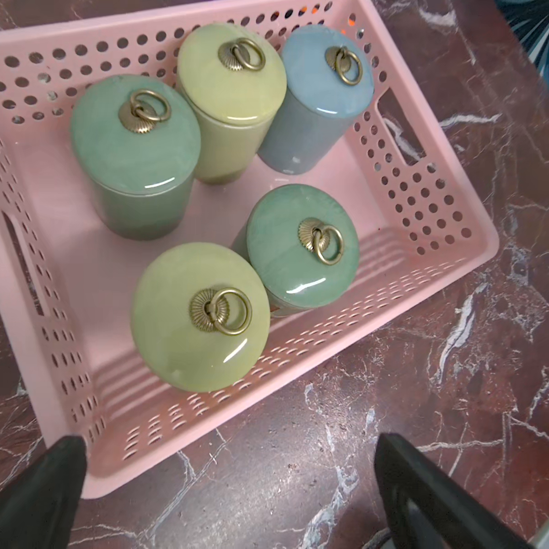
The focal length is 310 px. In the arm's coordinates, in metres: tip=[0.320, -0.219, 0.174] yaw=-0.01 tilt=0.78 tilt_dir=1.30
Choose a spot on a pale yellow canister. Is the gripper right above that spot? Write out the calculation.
Pale yellow canister: pixel (199, 315)
Spot straight below the gripper: (187, 405)
Offset right in the picture ≈ 0.000 m
Offset up in the picture ≈ 0.047 m
Picture right, in the arm's axes = (cos(yaw), sin(yaw)) = (cos(-0.01), sin(-0.01)) = (1.000, -0.010)
Picture up, in the arm's axes = (-sin(yaw), cos(yaw)) = (0.010, 1.000)
Move = offset right × picture right + offset up × picture up = 0.000 × (1.000, -0.010) + 0.047 × (0.010, 1.000) = (0.000, 0.047) m
Goal = tip + move = (0.320, -0.219) + (0.000, 0.047) = (0.320, -0.172) m
Distance to move = √(0.000² + 0.047²) = 0.047 m
Lined up (within 0.02 m)? 0.047 ≥ 0.02, so no
